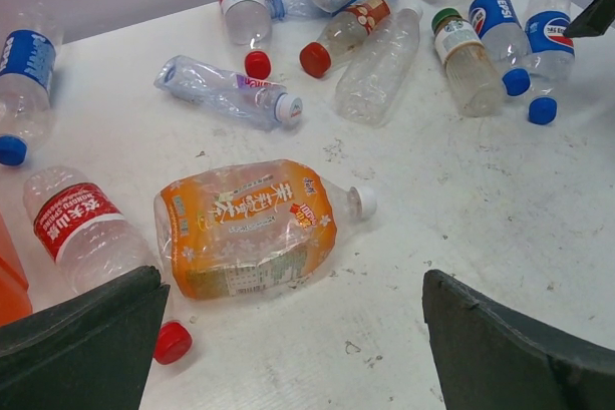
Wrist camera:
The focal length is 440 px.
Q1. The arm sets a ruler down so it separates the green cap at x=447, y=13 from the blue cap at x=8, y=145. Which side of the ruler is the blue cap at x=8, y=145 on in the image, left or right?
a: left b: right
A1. a

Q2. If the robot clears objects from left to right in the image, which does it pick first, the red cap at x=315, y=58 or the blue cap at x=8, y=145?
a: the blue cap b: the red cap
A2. a

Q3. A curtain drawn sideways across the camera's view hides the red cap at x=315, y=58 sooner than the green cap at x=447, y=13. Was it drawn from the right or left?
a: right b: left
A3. b

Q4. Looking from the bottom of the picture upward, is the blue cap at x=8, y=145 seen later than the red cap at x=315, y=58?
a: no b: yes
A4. a

